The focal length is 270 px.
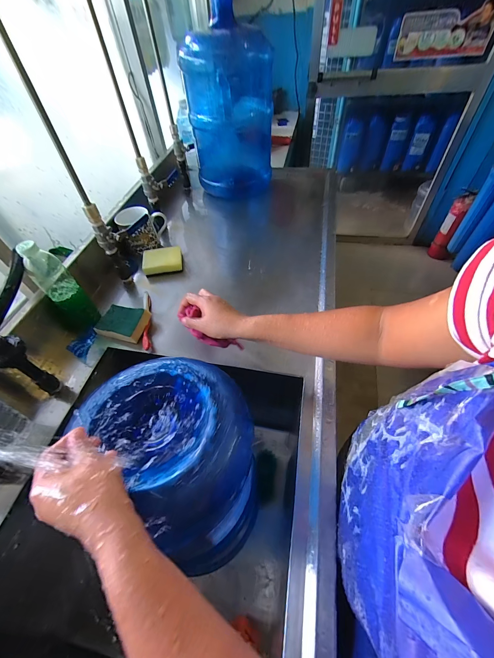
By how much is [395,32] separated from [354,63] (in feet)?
1.642

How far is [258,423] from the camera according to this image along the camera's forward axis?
0.777 m

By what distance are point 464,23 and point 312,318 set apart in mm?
1732

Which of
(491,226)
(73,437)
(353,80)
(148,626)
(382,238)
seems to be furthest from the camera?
(382,238)

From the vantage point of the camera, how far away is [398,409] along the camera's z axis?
260 millimetres

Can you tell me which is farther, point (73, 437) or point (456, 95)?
point (456, 95)

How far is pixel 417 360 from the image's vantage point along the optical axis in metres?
0.333

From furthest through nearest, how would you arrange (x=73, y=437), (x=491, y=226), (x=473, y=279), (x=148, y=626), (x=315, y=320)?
(x=491, y=226), (x=315, y=320), (x=73, y=437), (x=473, y=279), (x=148, y=626)

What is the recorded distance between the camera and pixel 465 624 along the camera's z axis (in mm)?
119

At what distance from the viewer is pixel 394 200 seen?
233.4cm

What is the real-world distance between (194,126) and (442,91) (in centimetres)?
131.4

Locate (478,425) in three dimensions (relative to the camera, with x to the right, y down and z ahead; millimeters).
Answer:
(134, 56, 156)

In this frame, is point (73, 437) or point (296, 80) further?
point (296, 80)

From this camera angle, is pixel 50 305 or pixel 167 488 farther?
pixel 50 305

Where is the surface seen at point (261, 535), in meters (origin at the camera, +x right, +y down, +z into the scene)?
(0.035, 0.498, 0.649)

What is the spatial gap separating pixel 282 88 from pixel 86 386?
161.6 cm

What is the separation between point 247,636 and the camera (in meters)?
0.532

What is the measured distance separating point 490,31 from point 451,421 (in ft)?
6.371

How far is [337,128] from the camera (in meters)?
2.105

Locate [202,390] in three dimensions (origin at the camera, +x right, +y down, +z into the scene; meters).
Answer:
(-0.064, 0.088, 0.382)

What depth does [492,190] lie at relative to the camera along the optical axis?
1.313 m

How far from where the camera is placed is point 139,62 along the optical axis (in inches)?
31.19

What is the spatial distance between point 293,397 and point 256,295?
0.925 feet
